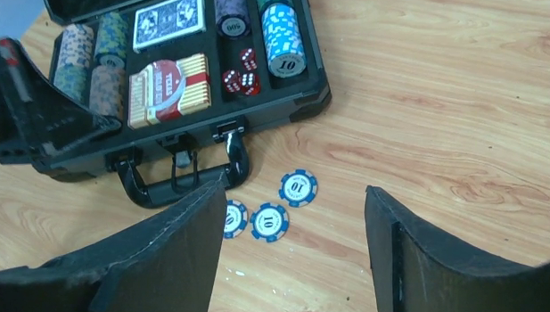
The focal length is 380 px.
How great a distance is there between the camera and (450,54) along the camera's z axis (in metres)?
0.401

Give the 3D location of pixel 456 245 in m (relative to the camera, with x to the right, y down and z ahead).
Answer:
(0.041, 0.020, 0.083)

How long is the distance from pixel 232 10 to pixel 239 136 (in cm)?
14.8

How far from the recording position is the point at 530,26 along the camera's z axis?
0.387 m

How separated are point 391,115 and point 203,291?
12.52 inches

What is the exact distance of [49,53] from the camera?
1.980 ft

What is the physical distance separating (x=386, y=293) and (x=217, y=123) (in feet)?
1.016

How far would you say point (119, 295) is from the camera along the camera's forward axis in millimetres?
72

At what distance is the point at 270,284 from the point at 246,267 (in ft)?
0.096

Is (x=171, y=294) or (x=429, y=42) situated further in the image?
(x=429, y=42)

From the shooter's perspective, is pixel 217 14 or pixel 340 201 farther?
pixel 217 14

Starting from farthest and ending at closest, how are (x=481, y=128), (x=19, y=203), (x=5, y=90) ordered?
1. (x=19, y=203)
2. (x=481, y=128)
3. (x=5, y=90)

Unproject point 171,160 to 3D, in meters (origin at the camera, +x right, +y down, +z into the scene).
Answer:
(-0.117, 0.005, 0.450)

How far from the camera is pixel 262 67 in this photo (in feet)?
1.316

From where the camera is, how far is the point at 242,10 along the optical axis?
0.434 m

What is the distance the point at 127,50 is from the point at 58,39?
0.389 feet

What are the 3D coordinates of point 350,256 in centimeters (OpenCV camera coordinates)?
(7.0, 9.1, 34.6)

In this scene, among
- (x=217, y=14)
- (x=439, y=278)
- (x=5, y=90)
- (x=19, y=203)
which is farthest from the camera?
(x=19, y=203)

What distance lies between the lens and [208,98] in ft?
1.307

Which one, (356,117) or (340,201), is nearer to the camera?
(340,201)

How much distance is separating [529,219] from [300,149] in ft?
0.733

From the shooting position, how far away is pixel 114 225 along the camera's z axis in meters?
0.438

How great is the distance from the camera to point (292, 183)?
15.38 inches
